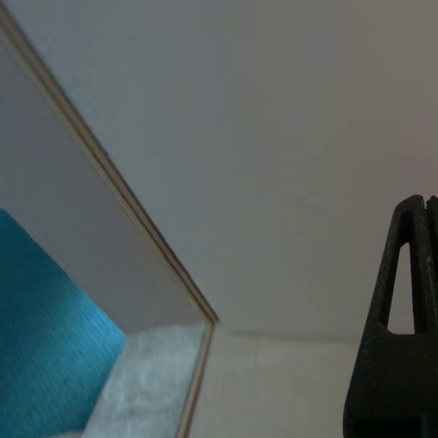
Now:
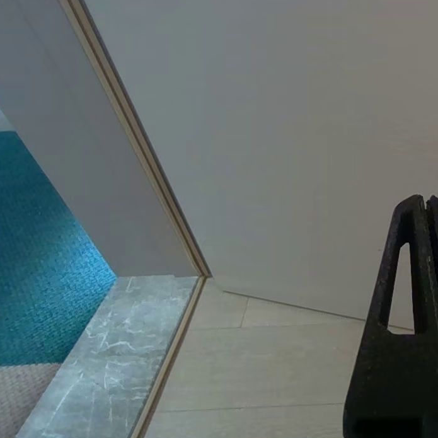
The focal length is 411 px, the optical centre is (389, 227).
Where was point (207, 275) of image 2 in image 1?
[213, 318]
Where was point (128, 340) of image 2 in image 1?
[145, 397]
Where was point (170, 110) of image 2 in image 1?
[155, 169]
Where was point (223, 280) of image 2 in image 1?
[230, 322]
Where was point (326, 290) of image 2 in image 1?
[334, 319]
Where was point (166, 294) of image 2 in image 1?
[177, 345]
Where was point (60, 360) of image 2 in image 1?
[80, 429]
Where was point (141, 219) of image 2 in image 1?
[142, 276]
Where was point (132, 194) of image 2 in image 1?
[130, 253]
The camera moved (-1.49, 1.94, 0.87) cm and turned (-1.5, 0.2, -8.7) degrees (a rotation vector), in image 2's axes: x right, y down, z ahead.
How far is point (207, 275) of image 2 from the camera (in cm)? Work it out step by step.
Same point in image 1: (213, 318)
Lens distortion: small
With the camera's turn undone = (213, 318) rotated by (1.5, -0.2, 8.7) degrees = (201, 279)
Disparity in x = 201 - 207 = -6 px, too small to triangulate
Depth ≈ 106.4 cm
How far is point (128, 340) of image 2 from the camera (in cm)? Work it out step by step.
Same point in image 1: (145, 397)
Lens distortion: small
With the camera's turn undone = (145, 397) rotated by (1.5, -0.2, 8.7) degrees = (123, 346)
Disparity in y = 346 - 340 = 6 px, too small to triangulate
Depth ≈ 93.6 cm
